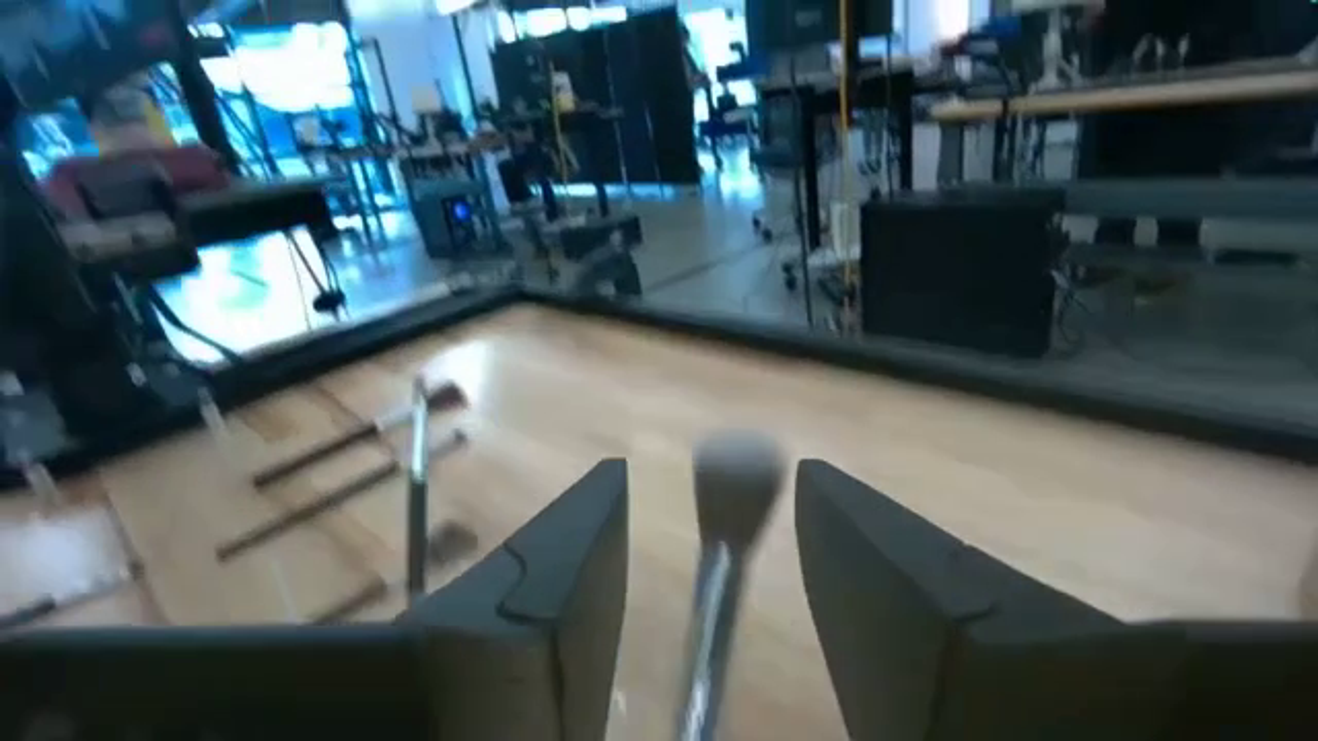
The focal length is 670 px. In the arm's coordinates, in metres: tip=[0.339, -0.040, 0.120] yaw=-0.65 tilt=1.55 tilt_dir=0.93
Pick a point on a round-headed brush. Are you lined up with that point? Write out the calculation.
Round-headed brush: at (734, 495)
Where the gripper would land, going straight down: below the image
Gap right in the image ≈ 0.004 m
Gap up in the image ≈ 0.028 m
Image right, in the arm's axes = (cos(yaw), sin(yaw)) = (cos(-0.65), sin(-0.65)) = (0.796, -0.605)
Image up, in the arm's axes = (-sin(yaw), cos(yaw)) = (0.605, 0.796)
Move = gap right × image right + gap up × image up = 0.004 × (0.796, -0.605) + 0.028 × (0.605, 0.796) = (0.020, 0.020) m
Target = tip + move = (0.339, -0.040) + (0.020, 0.020) = (0.359, -0.020) m
Length of the move = √(0.020² + 0.020²) = 0.028 m
Lined up (within 0.02 m)? 0.028 ≥ 0.02, so no
